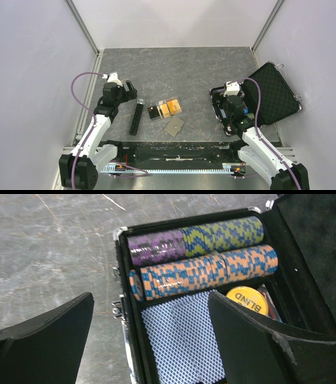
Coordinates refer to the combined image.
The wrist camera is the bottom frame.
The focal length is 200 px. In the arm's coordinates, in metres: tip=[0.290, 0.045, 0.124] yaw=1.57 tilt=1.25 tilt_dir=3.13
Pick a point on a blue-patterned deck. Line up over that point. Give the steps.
Blue-patterned deck: at (184, 337)
Where the gripper would land: (148, 314)
Offset right in the image ≈ 0.040 m
Offset up in the image ≈ -0.025 m
Image right, in the arm's axes = (cos(yaw), sin(yaw)) = (cos(1.57), sin(1.57)) = (0.001, 1.000)
Image up, in the arm's axes = (-sin(yaw), cos(yaw)) = (-1.000, 0.001)
Move = offset right × image right + offset up × image up = 0.040 × (0.001, 1.000) + (-0.025) × (-1.000, 0.001) = (0.025, 0.040) m
New position = tip + move = (0.290, 0.045) + (0.025, 0.040) = (0.315, 0.085) m
Length of the move = √(0.025² + 0.040²) = 0.047 m
Lined up already (within 0.02 m)? 0.047 ≥ 0.02, so no
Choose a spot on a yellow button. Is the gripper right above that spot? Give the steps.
Yellow button: at (248, 298)
Where the gripper would land: (148, 314)
Offset right in the image ≈ 0.122 m
Offset up in the image ≈ 0.020 m
Image right, in the arm's axes = (cos(yaw), sin(yaw)) = (cos(1.57), sin(1.57)) = (0.001, 1.000)
Image up, in the arm's axes = (-sin(yaw), cos(yaw)) = (-1.000, 0.001)
Move = offset right × image right + offset up × image up = 0.122 × (0.001, 1.000) + 0.020 × (-1.000, 0.001) = (-0.020, 0.122) m
New position = tip + move = (0.290, 0.045) + (-0.020, 0.122) = (0.270, 0.167) m
Length of the move = √((-0.020)² + 0.122²) = 0.124 m
Lined up (within 0.02 m)? 0.124 ≥ 0.02, so no
